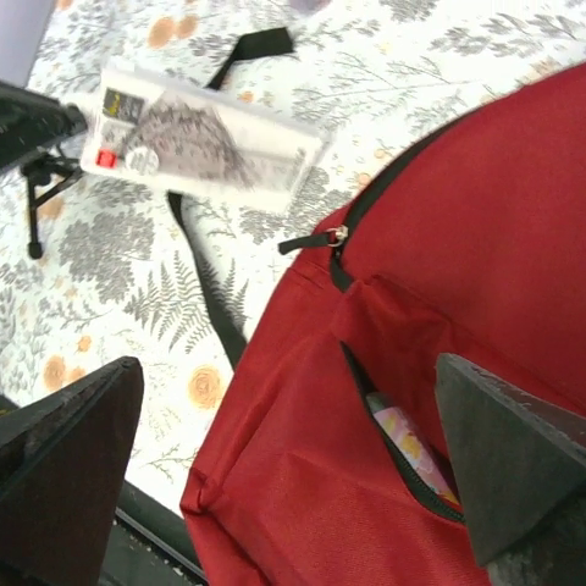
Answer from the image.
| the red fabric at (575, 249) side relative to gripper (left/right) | Right |
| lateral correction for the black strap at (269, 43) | 0.020 metres to the left |
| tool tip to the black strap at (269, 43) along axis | 0.431 metres |
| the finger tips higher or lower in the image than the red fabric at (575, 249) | Lower |
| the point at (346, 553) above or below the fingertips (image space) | Below |
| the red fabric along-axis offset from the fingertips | 0.121 metres |
